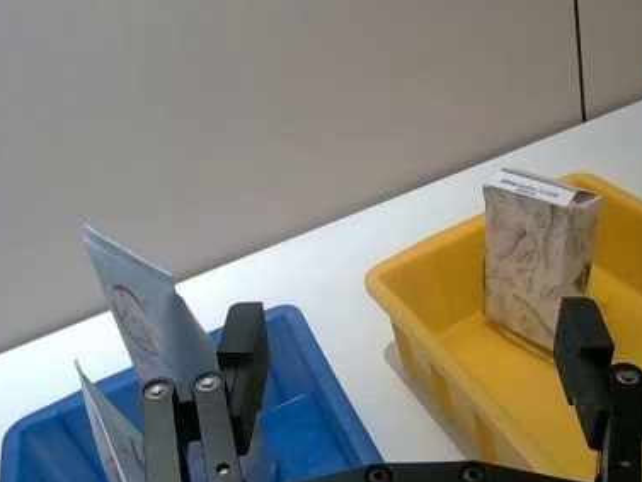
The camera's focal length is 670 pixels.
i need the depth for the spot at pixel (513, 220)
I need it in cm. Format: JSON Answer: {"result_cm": 38.8}
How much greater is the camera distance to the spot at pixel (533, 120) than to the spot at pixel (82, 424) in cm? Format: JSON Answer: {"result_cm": 27.3}
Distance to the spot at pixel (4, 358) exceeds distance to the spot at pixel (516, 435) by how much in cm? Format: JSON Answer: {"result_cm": 26.4}
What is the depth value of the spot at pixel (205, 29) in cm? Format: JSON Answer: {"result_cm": 51.7}
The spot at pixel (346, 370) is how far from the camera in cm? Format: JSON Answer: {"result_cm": 46.3}
